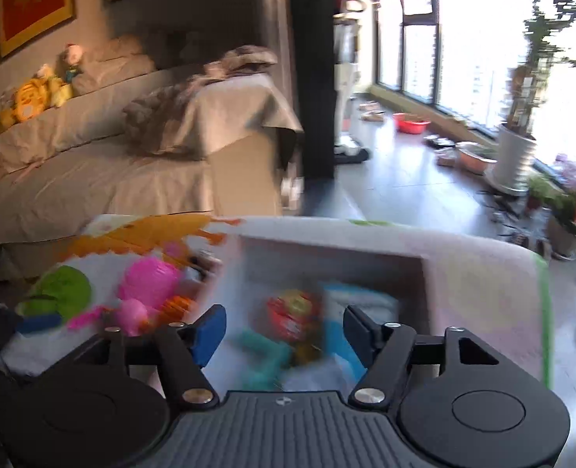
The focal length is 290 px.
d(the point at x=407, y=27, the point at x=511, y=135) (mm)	2095
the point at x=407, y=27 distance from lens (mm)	2425
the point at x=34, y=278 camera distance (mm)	962
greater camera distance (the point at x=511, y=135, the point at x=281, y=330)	point at x=511, y=135
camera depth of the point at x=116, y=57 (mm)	1101
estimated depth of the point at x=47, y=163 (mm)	1067
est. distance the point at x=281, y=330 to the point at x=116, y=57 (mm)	1569
